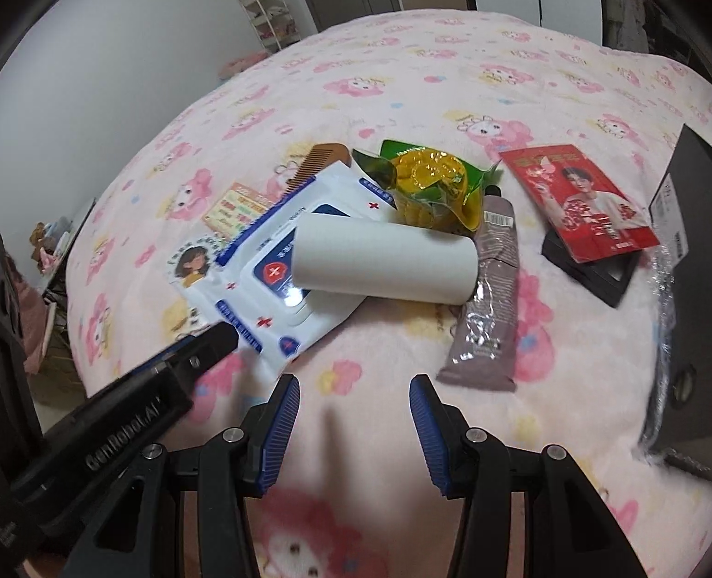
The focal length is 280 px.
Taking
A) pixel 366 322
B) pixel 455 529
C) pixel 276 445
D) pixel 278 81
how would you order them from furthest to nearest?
1. pixel 278 81
2. pixel 366 322
3. pixel 455 529
4. pixel 276 445

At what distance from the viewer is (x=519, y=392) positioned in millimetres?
131

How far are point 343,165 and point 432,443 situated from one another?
21.8 cm

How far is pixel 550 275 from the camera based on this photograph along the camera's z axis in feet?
0.510

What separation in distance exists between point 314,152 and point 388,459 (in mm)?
271

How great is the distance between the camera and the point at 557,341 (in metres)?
0.136

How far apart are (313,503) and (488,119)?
36.5cm

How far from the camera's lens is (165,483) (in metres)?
0.050

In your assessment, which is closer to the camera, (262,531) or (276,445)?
(276,445)

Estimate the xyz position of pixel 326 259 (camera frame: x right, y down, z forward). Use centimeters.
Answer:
(-1.5, -1.5, 14.3)

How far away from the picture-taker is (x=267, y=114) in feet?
1.150

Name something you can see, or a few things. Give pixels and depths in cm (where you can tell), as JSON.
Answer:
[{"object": "white paper roll", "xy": [385, 264], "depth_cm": 14.5}, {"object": "red card", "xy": [584, 204], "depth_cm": 15.2}, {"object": "green-yellow snack bag", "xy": [432, 185], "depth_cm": 13.7}, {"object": "wooden comb", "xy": [316, 162], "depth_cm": 25.4}, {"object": "brown tube", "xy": [487, 287], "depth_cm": 15.5}, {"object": "dark grey box", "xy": [695, 287]}]

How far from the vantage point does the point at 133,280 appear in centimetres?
24.1

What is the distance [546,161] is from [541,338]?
159 mm

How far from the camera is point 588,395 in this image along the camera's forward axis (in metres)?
0.113

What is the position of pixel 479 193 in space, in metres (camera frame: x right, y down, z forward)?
(0.085, -0.067, 0.177)

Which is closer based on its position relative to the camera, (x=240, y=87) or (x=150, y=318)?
(x=150, y=318)

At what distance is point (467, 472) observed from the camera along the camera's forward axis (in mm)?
63
